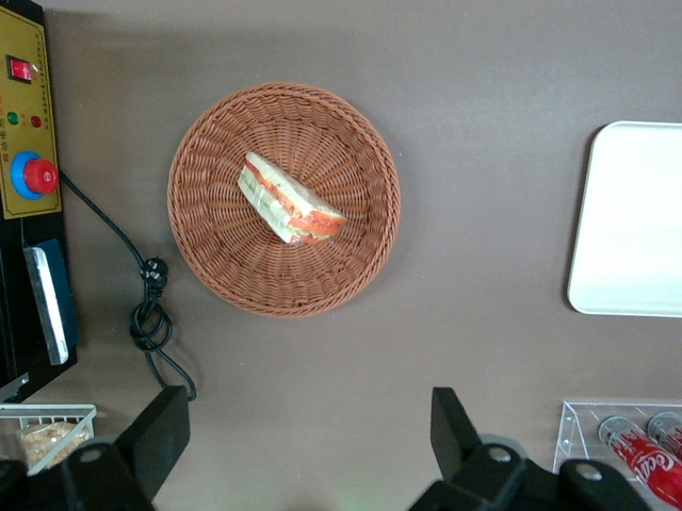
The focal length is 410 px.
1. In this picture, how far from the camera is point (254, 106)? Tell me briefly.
50.5 cm, roughly.
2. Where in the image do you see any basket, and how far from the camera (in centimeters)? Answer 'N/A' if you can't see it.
(213, 245), 56.1 cm
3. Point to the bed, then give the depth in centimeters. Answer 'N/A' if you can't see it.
N/A
